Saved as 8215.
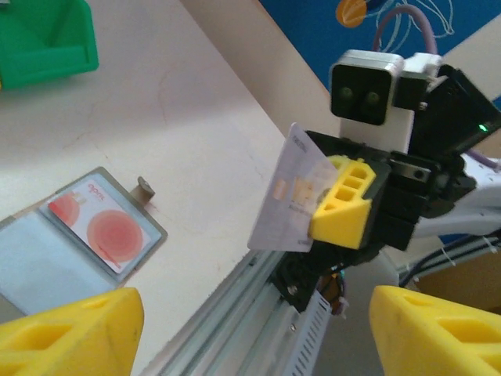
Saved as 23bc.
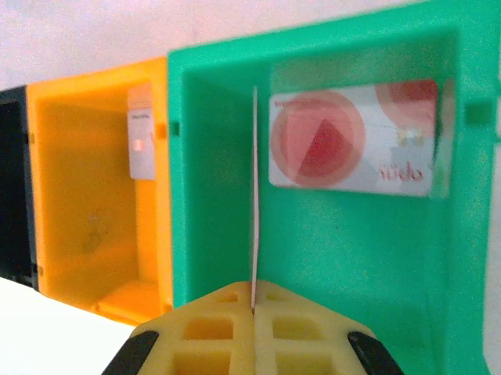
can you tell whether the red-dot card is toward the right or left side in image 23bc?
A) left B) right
B
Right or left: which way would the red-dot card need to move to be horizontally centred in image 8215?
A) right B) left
A
